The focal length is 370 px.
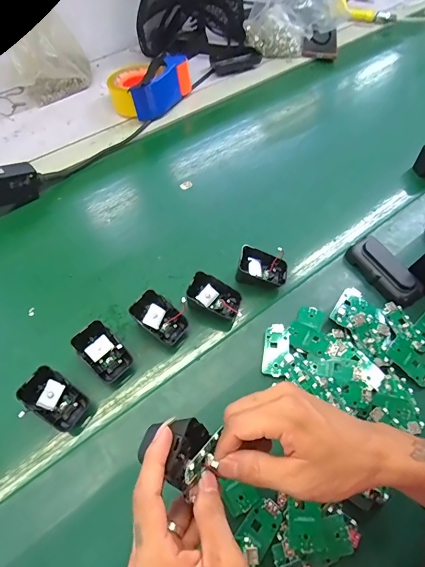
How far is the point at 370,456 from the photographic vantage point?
0.827 ft

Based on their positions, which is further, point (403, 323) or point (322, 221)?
point (322, 221)

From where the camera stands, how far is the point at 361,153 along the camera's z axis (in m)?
0.991

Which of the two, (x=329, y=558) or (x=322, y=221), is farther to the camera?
(x=322, y=221)

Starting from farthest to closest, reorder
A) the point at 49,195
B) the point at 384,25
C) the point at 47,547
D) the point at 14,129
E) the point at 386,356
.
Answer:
the point at 384,25
the point at 14,129
the point at 49,195
the point at 386,356
the point at 47,547

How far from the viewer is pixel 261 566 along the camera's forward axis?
34.2cm

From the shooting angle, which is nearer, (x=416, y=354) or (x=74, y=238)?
(x=416, y=354)

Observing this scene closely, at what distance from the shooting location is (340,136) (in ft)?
3.312

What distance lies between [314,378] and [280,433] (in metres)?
0.186

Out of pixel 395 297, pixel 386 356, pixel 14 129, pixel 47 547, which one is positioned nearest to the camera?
pixel 47 547

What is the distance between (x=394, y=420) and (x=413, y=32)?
1019 mm

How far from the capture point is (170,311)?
0.463 metres

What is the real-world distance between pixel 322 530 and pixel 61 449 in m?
0.280

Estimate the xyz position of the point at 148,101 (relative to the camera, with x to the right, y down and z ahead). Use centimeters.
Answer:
(-11.8, -33.6, 67.5)

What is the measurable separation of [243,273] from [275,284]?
50 mm

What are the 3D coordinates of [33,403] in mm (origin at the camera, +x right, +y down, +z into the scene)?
(-191, 128, 390)

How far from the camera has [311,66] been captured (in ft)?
2.750

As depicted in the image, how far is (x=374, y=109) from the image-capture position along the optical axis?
0.930 m

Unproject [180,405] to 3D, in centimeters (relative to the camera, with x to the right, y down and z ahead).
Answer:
(-3.7, 13.9, 41.6)

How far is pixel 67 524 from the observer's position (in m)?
0.342

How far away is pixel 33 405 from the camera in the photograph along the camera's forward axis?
38.9 cm

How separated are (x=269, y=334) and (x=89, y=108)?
570mm

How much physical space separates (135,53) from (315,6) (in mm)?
394
